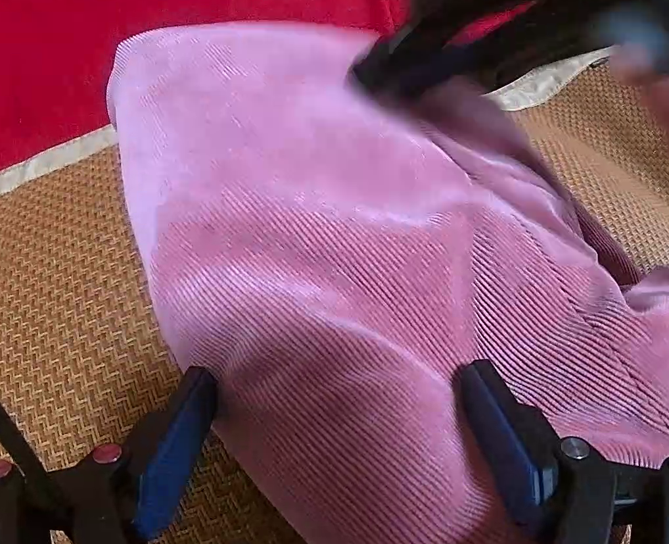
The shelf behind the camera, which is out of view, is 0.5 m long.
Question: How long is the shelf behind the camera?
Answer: 0.5 m

Question: Give the depth of pixel (198, 506) relative to the camera. (Unit: cm)
Answer: Approximately 15 centimeters

Question: Please tell me the depth of the pink ribbed garment near (370, 273) as seen from the camera. (Unit: cm)
Answer: Approximately 12 centimeters

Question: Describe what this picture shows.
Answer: A pink ribbed piece of fabric lies on a tan woven mat, with black and blue gripper fingers near the bottom and a blurry dark gripper-like object at the top right.

Question: how far between the woven straw mat near (8, 325) and the pink ribbed garment near (370, 273)
(Unit: cm)
Answer: Approximately 23 centimeters

Question: Camera-to-woven straw mat near (8, 325) range, in cm?
Answer: Approximately 19 centimeters

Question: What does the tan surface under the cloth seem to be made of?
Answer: It seems to be made of woven straw or a similar fibre.

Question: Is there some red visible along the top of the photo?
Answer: Yes, there is a red area along the top.

